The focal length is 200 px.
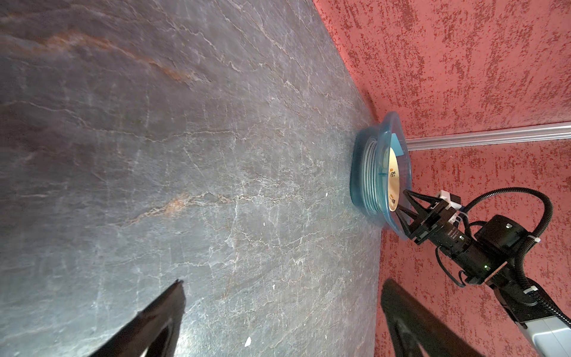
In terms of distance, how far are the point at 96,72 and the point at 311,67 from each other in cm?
28.7

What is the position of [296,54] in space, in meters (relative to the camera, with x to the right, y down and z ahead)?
(0.020, -0.172, 0.302)

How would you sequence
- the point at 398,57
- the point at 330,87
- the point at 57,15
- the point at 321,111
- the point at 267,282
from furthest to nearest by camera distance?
1. the point at 398,57
2. the point at 330,87
3. the point at 321,111
4. the point at 267,282
5. the point at 57,15

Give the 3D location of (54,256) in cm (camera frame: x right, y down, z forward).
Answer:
(-12.8, 4.2, 11.2)

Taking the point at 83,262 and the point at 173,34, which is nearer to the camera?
the point at 83,262

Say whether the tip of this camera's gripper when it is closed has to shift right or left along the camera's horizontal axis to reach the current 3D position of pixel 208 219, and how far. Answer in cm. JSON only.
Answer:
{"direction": "left", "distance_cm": 6.9}

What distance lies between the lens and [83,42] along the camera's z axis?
122 millimetres

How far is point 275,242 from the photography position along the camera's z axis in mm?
262

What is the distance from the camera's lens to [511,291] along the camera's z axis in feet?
1.112

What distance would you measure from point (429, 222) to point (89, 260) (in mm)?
546

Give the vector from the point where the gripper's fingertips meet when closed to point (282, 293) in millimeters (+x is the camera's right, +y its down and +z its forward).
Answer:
(-1, 97, 179)

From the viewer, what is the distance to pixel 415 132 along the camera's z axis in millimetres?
726

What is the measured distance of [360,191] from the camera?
46.9 cm

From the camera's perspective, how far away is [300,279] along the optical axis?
12.13 inches

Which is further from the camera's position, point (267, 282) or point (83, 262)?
point (267, 282)

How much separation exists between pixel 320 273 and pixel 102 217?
12.81 inches

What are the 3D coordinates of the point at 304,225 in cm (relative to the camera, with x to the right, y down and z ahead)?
(3.4, 7.3, 32.1)

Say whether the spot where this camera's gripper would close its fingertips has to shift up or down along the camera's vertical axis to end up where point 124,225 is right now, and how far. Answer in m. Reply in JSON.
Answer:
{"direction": "up", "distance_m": 0.020}

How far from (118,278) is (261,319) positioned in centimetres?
16.6

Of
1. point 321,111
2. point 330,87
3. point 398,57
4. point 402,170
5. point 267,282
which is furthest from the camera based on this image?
point 402,170

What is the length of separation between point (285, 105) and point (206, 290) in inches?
8.91

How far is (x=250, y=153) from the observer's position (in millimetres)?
229

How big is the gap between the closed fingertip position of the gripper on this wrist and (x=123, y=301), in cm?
12.0

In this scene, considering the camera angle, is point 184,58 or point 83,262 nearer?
point 83,262

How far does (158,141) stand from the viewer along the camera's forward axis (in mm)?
155

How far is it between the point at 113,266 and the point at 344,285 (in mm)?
435

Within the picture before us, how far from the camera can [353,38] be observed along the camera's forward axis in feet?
1.399
